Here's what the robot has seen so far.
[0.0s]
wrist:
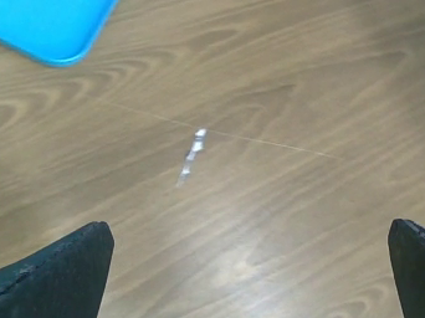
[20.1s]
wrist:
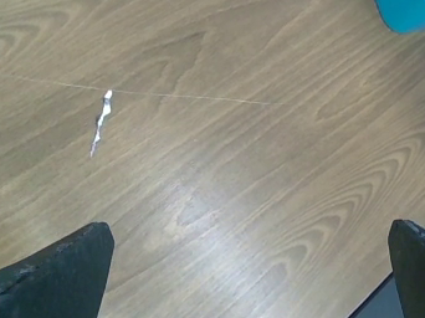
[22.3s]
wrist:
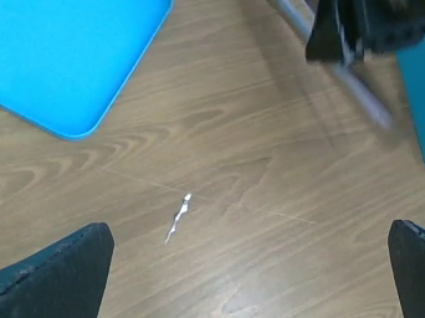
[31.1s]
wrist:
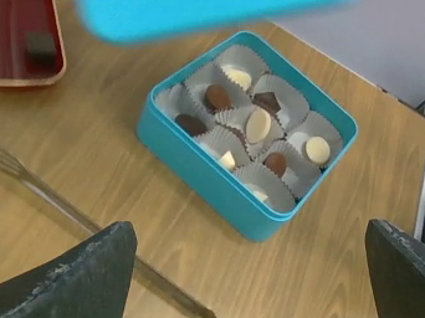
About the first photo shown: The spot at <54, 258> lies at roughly 0.11 m from the camera.
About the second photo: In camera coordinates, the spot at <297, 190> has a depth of 0.38 m.
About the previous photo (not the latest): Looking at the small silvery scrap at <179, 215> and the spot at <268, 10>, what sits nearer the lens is the small silvery scrap at <179, 215>.
